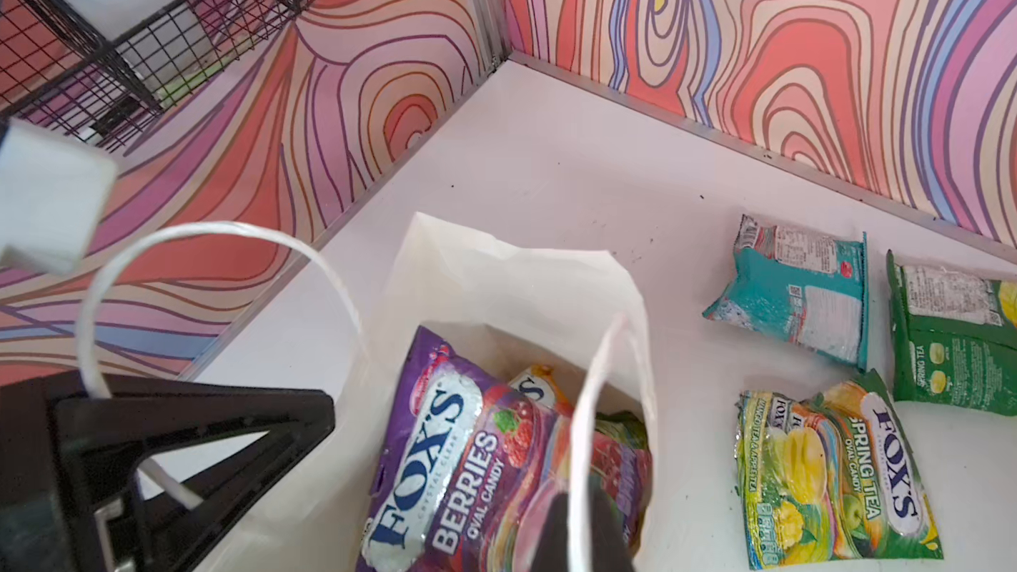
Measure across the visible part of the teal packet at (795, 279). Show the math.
True span ≈ 13.1 cm
Opposite edges: (734, 259), (867, 304)
Span in the image = √((867 − 734)² + (304 − 259)²) = 140 px
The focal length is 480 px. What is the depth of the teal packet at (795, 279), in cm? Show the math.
Depth = focal length × true span ÷ span in the image = 480 × 13.1 ÷ 140 = 44.9 cm
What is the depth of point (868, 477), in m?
0.371
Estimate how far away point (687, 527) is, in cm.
39.6
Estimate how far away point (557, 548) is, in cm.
7.7
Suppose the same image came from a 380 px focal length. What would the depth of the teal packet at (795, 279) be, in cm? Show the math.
Depth = focal length × true span ÷ span in the image = 380 × 13.1 ÷ 140 = 35.6 cm
